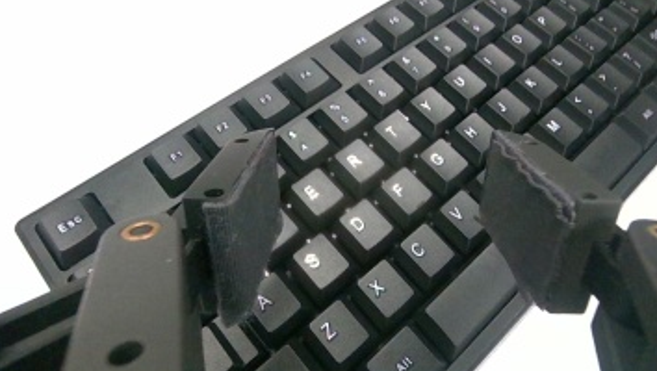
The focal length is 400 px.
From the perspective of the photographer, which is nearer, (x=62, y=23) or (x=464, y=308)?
(x=464, y=308)

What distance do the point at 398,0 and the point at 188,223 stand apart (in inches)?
5.78

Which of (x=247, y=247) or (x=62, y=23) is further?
(x=62, y=23)

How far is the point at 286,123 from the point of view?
15.2cm

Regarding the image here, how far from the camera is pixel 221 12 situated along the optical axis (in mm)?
204

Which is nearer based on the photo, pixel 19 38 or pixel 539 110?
pixel 539 110

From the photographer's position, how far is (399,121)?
148 mm

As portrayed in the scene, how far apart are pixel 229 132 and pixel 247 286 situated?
0.075m

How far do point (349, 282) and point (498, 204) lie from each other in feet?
0.185

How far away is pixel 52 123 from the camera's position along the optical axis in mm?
171

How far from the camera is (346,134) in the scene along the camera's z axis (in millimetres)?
145

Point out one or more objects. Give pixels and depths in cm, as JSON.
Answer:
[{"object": "letter keys", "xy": [431, 104], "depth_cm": 15.2}]

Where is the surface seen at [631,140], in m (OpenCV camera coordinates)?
(0.118, -0.018, 0.149)

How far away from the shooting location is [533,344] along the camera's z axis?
0.131 metres

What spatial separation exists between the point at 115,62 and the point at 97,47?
13mm

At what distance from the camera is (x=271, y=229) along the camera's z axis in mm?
99

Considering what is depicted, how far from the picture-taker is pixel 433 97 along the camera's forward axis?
153 mm

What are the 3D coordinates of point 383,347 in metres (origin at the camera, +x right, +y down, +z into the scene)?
(0.016, 0.047, 0.115)
